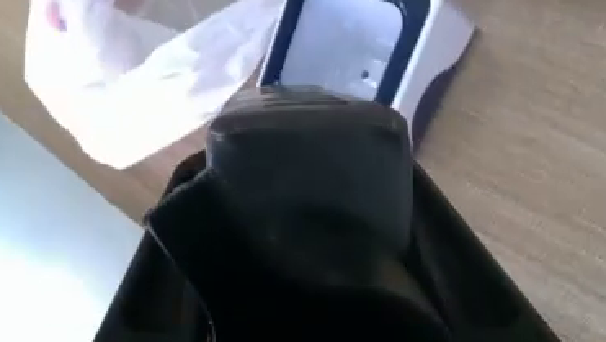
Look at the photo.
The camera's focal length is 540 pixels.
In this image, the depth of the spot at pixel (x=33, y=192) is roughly 168.9 cm.
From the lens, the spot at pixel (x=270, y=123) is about 9.0 cm away.
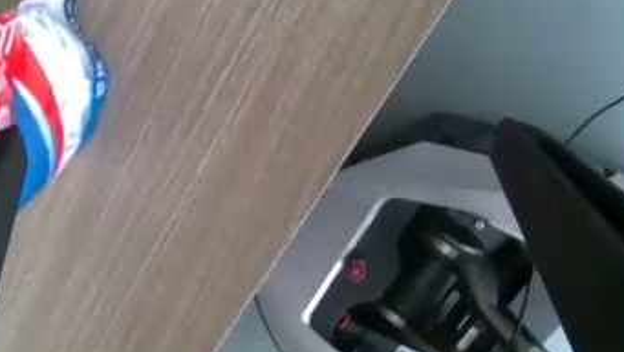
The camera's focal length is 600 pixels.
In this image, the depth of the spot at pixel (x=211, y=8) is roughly 30.0 cm.
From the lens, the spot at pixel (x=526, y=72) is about 110.8 cm away.
